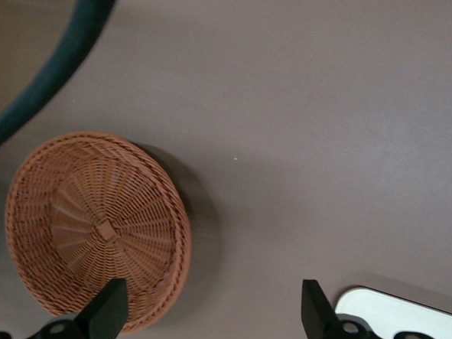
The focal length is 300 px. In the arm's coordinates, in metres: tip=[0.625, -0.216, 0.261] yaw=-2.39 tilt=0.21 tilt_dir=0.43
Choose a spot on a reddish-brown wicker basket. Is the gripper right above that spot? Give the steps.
Reddish-brown wicker basket: at (96, 214)
Where the gripper would land: (265, 206)
Offset right in the image: about -0.254 m
Offset up in the image: about -0.014 m
Image right, in the arm's axes = (cos(yaw), sin(yaw)) = (cos(-2.39), sin(-2.39)) = (-0.731, -0.683)
Image up, in the arm's axes = (-sin(yaw), cos(yaw)) = (0.683, -0.731)
Move = offset right * image right + offset up * image up = -0.254 * (-0.731, -0.683) + (-0.014) * (0.683, -0.731) = (0.176, 0.184) m
Goal = tip + move = (0.625, -0.216) + (0.176, 0.184) = (0.801, -0.032) m
Length of the move = sqrt(0.176^2 + 0.184^2) = 0.255 m
Lined up (within 0.02 m)? 0.255 >= 0.02, so no
